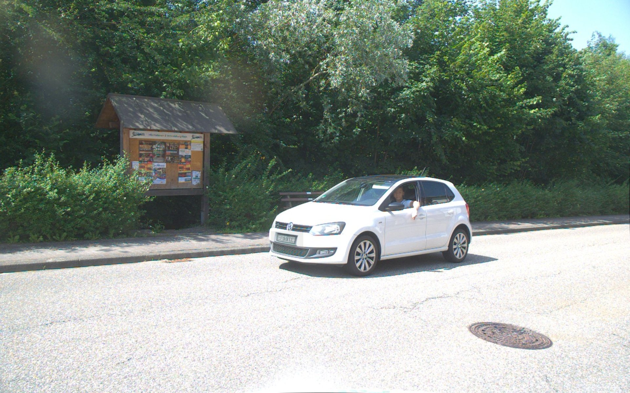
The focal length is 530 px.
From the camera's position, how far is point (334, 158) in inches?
707

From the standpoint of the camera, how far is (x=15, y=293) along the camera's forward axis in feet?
19.0

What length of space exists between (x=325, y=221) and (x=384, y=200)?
2.42m

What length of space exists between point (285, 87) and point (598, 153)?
60.6ft

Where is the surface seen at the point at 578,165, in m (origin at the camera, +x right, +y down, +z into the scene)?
(13.43, -1.38, 27.54)

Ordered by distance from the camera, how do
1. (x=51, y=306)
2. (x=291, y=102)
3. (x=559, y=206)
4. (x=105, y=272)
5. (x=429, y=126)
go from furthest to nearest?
(x=559, y=206)
(x=291, y=102)
(x=429, y=126)
(x=105, y=272)
(x=51, y=306)

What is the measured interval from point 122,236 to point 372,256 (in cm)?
466

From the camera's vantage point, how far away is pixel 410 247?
833 cm

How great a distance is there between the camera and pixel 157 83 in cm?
1210

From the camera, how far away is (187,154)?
38.3 feet

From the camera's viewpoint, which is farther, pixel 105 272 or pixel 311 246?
pixel 311 246

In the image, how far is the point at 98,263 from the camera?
306 inches

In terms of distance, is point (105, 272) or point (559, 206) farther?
point (559, 206)

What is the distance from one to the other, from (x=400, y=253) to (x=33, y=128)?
7151mm

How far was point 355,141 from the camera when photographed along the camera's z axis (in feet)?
57.8

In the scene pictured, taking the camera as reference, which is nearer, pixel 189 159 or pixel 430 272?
pixel 430 272

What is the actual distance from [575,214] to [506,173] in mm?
4646

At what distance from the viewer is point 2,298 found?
18.2 feet

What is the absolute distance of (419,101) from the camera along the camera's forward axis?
16.2 meters

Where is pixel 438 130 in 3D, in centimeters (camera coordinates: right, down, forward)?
(390, -196, 1741)

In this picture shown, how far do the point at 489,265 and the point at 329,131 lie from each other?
25.4ft

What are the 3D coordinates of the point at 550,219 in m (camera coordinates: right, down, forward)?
(8.62, 0.92, 19.81)

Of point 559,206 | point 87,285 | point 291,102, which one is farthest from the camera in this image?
point 559,206
